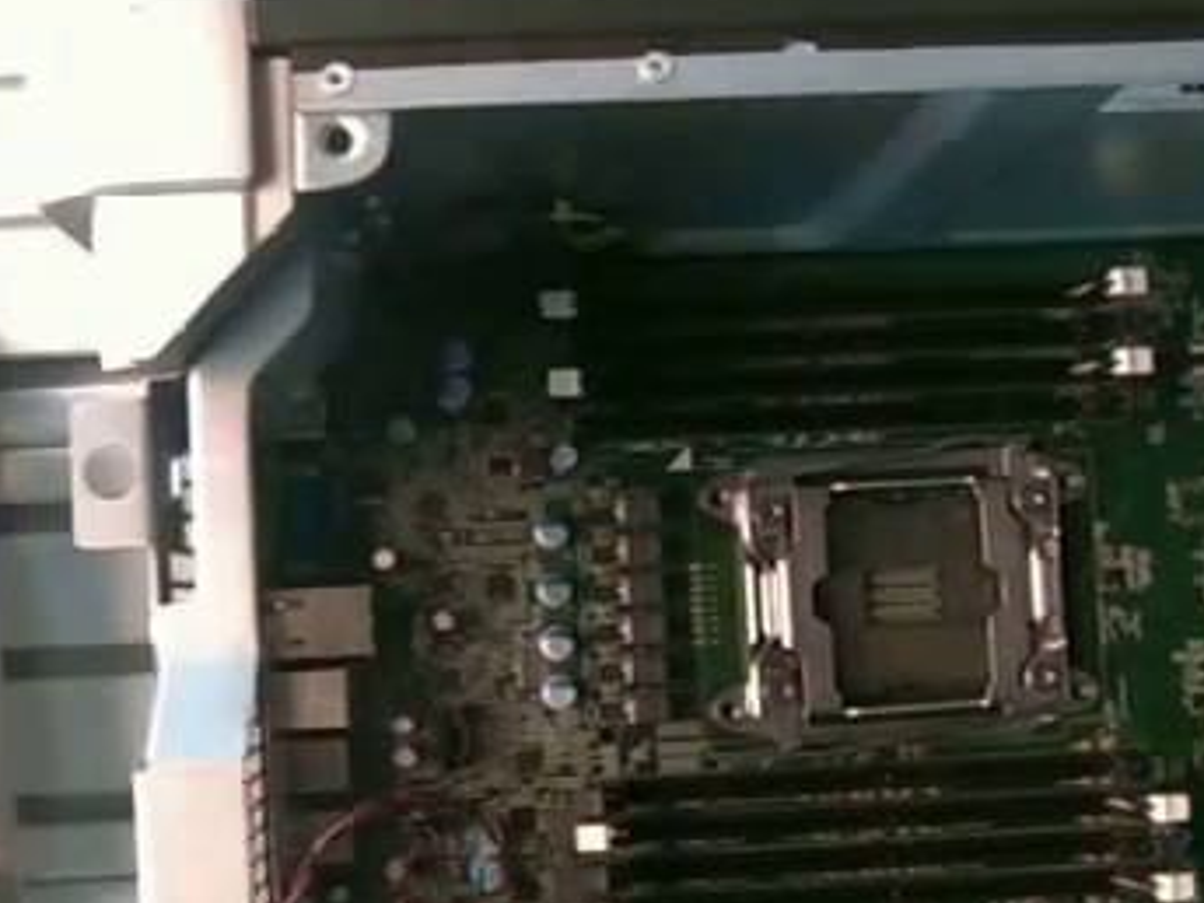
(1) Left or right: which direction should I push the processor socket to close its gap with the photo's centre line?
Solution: Left.
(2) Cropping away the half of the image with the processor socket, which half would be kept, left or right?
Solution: Left.
